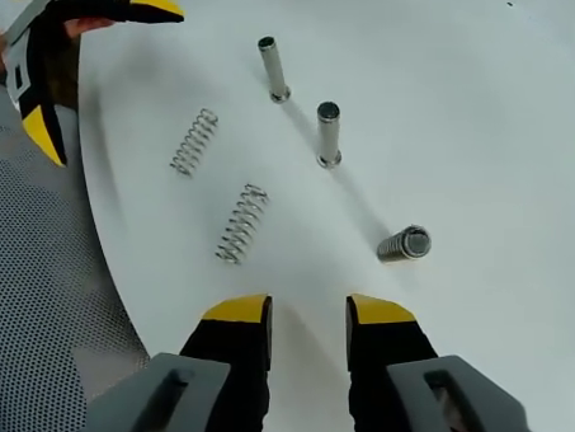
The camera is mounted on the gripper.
1. From this vantage point, how far off is the end pin at (x=415, y=243)? Reply in plain English.
The estimated depth of the end pin at (x=415, y=243) from the camera is 110 mm.
2. How far does point (x=368, y=22) lie from the point of view of this shot? Reply in plain English.
From the viewpoint of this photo, point (x=368, y=22) is 208 mm away.
3. In this picture, how far from the camera is point (x=168, y=281)? Reply in plain English.
In this image, the depth of point (x=168, y=281) is roughly 177 mm.
4. between point (x=92, y=285) and point (x=132, y=104) which is further from camera
Reply in plain English.
Between point (x=92, y=285) and point (x=132, y=104), the object deeper in the scene is point (x=132, y=104).
5. Estimate the camera's range to point (x=169, y=136). Reply in plain English.
Along the camera's viewing axis, point (x=169, y=136) is 205 mm out.
6. How far into the scene is point (x=220, y=234), counting from the camera? Reply in plain English.
The camera is separated from point (x=220, y=234) by 180 mm.
